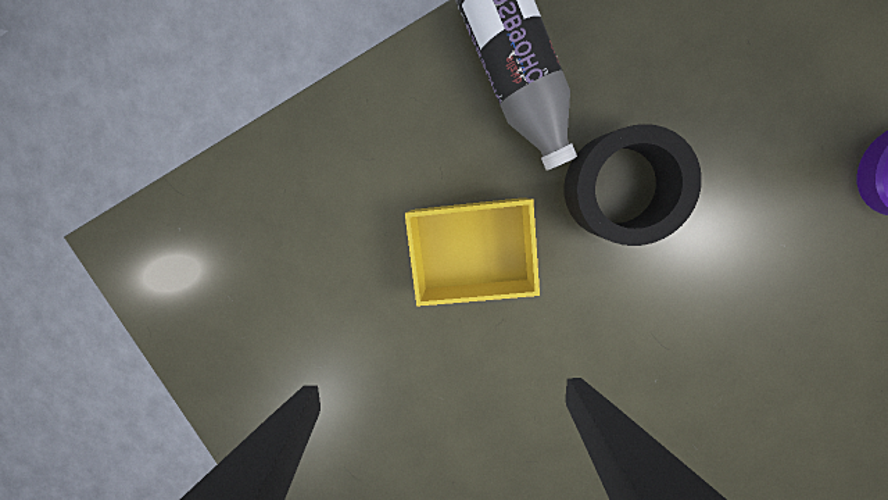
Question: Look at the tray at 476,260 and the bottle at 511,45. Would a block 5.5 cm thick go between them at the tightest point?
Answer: no

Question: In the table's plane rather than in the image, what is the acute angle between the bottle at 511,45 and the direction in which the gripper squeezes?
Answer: 66 deg

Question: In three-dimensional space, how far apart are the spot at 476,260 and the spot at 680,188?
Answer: 20.1 cm

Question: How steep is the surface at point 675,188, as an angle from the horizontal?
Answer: 89 deg

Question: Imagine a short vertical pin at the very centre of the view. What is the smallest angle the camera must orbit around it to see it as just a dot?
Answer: 11 deg

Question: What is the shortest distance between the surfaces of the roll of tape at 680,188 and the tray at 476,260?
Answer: 4.0 cm

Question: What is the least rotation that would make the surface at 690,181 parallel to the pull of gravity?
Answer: 89 deg

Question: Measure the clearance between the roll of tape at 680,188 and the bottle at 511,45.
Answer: 0.5 cm

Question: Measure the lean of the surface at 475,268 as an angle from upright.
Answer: 90 deg

